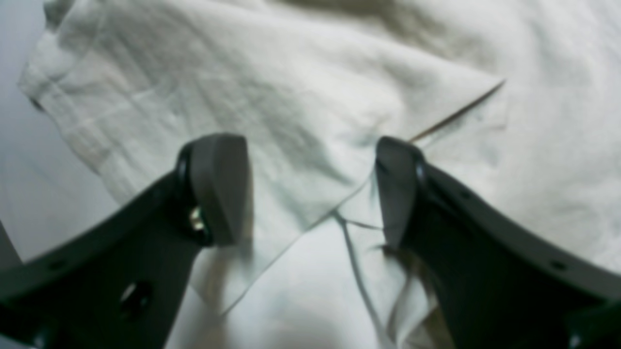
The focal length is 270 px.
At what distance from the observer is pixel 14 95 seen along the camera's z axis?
0.156 m

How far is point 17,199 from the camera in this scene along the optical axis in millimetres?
165

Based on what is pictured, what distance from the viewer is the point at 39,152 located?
0.518 ft

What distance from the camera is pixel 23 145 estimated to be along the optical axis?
159 millimetres

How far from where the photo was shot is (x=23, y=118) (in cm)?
15.7

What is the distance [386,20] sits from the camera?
0.109 metres

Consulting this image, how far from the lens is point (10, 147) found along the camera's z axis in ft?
0.529

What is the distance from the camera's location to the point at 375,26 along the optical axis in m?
0.109

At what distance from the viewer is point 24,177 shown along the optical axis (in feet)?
0.532
